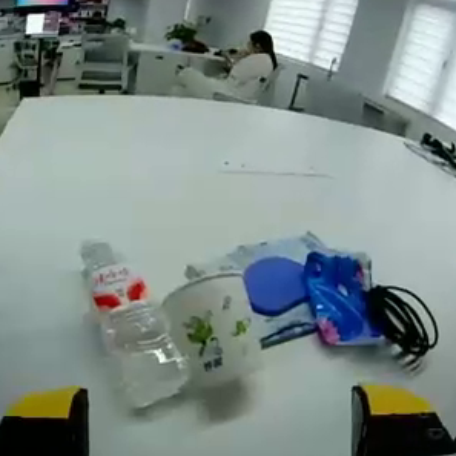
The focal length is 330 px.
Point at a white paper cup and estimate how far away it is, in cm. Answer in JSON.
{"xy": [211, 315], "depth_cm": 24.2}
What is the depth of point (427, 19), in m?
1.931
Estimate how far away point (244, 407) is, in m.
0.254
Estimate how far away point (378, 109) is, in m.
2.078
